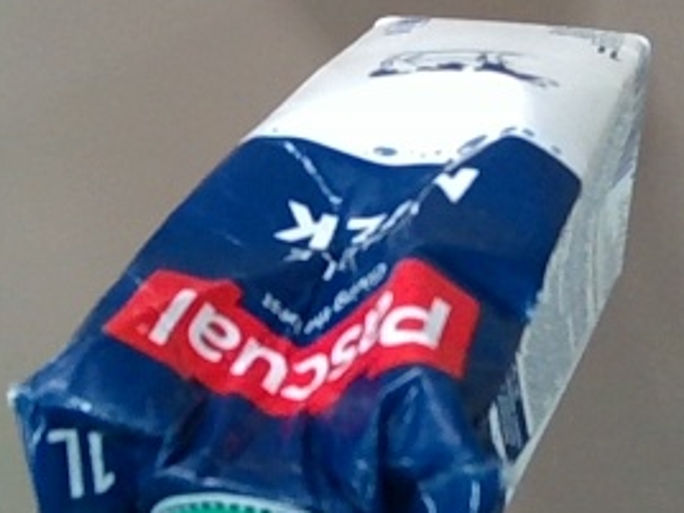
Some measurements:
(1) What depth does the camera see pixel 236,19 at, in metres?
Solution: Depth: 0.354 metres.
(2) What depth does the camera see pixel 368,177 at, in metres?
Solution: Depth: 0.155 metres.
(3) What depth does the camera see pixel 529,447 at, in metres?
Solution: Depth: 0.153 metres.
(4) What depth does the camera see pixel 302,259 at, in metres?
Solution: Depth: 0.139 metres.
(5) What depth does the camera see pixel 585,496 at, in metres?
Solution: Depth: 0.382 metres.
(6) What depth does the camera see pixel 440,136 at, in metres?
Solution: Depth: 0.165 metres.
